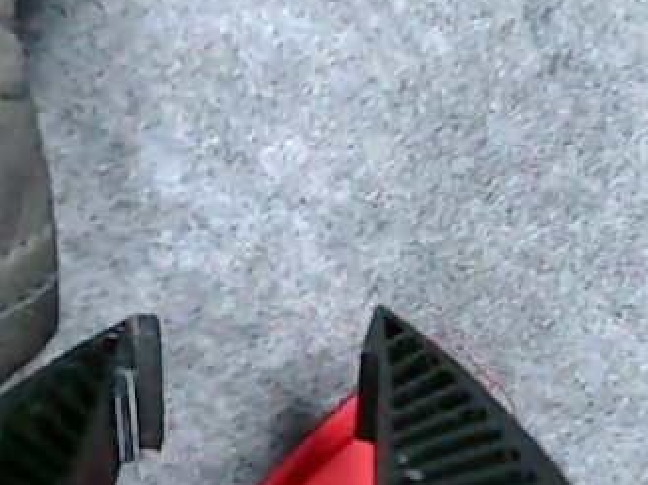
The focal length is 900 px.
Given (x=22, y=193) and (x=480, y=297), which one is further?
(x=480, y=297)

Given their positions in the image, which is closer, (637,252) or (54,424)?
(54,424)

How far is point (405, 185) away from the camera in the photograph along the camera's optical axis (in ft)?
0.497

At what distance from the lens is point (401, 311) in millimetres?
155

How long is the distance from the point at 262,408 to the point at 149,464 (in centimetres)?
2.0

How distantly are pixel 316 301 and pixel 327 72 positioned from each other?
0.037m

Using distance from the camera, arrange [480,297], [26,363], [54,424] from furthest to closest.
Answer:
[480,297] > [26,363] > [54,424]

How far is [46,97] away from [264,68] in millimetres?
34

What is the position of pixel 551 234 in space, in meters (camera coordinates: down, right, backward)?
(-0.002, 0.039, -0.164)

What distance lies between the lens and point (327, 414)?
15.3 cm

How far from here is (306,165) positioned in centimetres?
14.5

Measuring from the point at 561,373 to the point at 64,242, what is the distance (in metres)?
0.092

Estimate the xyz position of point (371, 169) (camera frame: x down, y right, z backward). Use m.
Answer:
(-0.012, 0.008, -0.149)

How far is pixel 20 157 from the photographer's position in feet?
0.401

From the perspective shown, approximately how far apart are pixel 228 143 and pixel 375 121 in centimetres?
2.5

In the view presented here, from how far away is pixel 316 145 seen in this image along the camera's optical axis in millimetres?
145

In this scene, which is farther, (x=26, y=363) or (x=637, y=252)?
(x=637, y=252)

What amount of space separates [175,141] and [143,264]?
0.064 ft

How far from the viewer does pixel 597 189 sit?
16.5cm

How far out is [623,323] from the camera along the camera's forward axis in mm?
173

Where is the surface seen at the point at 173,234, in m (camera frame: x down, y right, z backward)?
(-0.001, -0.023, -0.138)

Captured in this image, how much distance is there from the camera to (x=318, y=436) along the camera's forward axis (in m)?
0.151

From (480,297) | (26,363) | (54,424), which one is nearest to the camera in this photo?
(54,424)
